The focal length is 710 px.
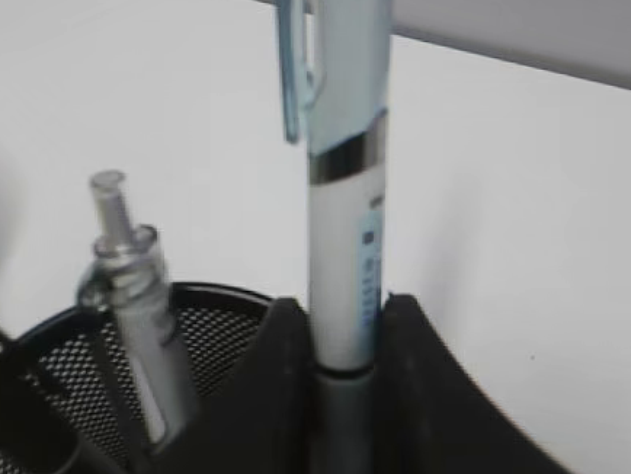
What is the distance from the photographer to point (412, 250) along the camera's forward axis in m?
0.23

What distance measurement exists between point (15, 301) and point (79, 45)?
0.11m

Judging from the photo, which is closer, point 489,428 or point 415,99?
point 489,428

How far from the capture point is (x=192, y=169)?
0.25 meters

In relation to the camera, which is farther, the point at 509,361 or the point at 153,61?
the point at 153,61

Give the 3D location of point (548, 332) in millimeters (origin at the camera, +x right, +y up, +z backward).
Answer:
(73, -30, -223)

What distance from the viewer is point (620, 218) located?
242mm

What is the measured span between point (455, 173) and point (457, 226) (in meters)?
0.02

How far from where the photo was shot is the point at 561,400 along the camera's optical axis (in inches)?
8.37

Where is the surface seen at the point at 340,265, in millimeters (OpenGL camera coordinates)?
(3, -4, -97)

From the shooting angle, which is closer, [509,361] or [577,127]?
[509,361]

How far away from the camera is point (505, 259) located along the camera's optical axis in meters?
0.23

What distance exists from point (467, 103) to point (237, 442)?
21.0 cm

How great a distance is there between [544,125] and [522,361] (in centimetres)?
9.3

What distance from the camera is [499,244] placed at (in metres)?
0.24

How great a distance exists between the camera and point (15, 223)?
0.24m

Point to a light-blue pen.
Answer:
[348, 176]

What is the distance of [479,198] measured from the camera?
245mm
